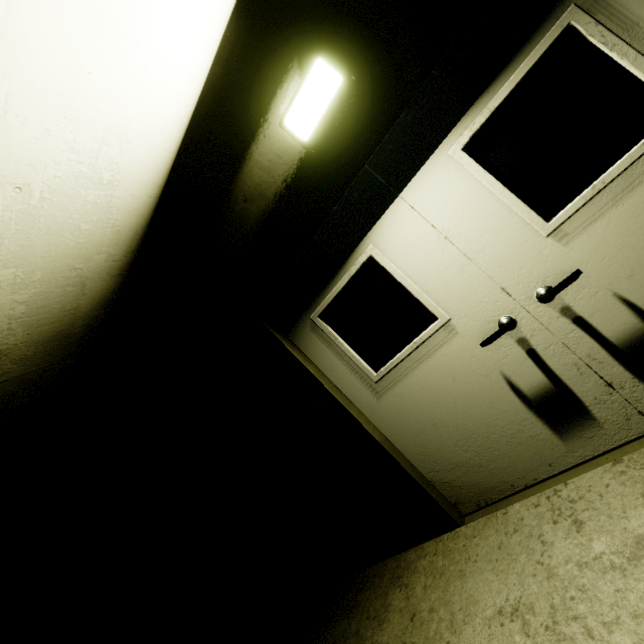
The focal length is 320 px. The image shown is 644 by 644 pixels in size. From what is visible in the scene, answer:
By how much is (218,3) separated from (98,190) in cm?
128

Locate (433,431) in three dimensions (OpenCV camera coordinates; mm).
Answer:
(898, 882, 2602)

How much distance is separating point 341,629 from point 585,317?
10.3 ft

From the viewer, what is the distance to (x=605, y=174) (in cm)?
173

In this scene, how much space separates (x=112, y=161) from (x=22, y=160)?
449mm

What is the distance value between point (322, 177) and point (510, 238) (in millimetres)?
1303

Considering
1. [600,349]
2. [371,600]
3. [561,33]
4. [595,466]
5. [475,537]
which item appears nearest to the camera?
[561,33]

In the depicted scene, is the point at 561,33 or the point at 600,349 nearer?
the point at 561,33

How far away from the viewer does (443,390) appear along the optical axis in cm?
247

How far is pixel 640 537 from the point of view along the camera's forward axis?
1583 millimetres

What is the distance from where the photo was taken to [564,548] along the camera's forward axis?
183 centimetres

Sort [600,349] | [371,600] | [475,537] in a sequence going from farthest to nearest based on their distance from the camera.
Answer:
[371,600], [475,537], [600,349]

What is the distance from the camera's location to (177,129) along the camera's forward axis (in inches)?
84.5

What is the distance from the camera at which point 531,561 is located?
1920mm

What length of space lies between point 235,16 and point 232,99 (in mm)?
476

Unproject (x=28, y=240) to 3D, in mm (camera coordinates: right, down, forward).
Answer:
(-1783, -492, 1957)

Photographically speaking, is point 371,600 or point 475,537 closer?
point 475,537

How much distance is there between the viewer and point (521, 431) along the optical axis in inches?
90.9

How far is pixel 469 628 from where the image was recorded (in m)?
1.90

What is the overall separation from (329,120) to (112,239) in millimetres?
1803

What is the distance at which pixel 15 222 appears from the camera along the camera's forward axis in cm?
182

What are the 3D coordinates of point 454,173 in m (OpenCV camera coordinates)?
(0.84, -0.94, 2.03)

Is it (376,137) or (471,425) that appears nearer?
(376,137)
